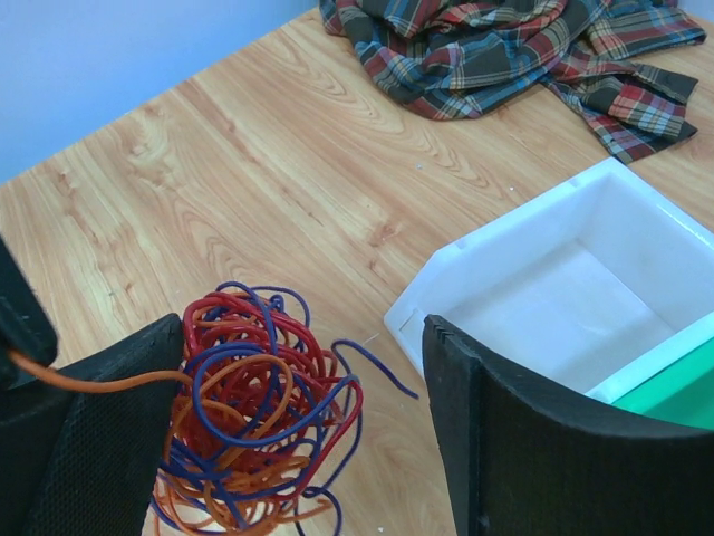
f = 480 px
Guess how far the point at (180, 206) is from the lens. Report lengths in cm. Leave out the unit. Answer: 44.1
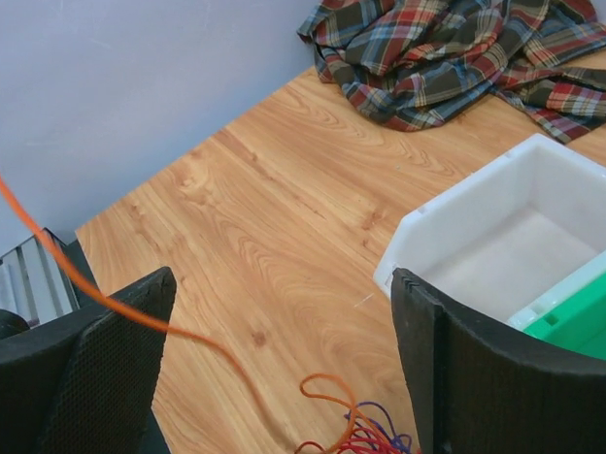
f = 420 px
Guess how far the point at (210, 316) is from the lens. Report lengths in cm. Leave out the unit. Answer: 42.9
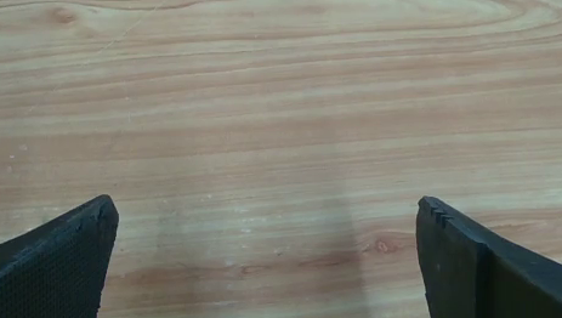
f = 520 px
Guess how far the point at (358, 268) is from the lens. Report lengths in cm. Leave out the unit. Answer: 19.6
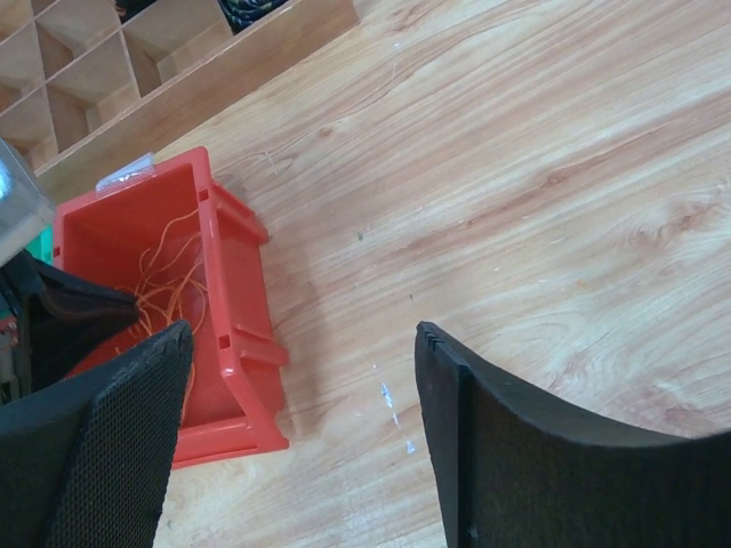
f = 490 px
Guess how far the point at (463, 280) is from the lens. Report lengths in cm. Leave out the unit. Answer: 30.3
